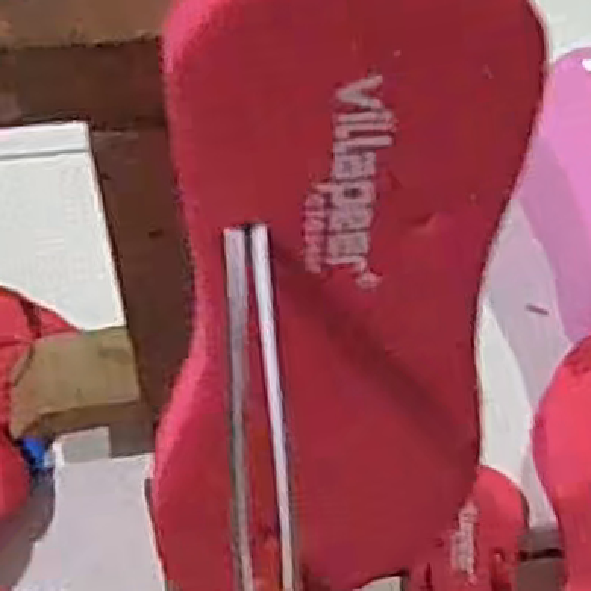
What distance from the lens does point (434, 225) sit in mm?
245

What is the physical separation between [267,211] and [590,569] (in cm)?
53.2

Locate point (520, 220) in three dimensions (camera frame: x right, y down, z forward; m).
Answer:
(0.177, -0.059, 0.855)

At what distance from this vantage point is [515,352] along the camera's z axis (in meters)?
0.84

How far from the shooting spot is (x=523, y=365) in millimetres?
839

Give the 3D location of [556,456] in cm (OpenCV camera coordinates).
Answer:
(17.9, 11.0, 74.5)

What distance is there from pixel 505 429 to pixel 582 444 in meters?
0.10

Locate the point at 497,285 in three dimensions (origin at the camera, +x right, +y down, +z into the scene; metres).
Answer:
(0.157, -0.008, 0.843)

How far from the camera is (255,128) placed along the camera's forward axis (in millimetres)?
221

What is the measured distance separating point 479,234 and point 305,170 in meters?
0.05

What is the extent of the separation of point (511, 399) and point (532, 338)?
0.05 metres

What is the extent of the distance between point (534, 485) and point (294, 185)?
23.31 inches

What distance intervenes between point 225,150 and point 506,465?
646mm

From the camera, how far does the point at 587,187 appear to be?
0.78 m

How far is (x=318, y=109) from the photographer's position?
220 millimetres

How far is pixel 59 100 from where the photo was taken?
25.1 centimetres

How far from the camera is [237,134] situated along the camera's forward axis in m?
0.22

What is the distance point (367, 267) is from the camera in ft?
0.83
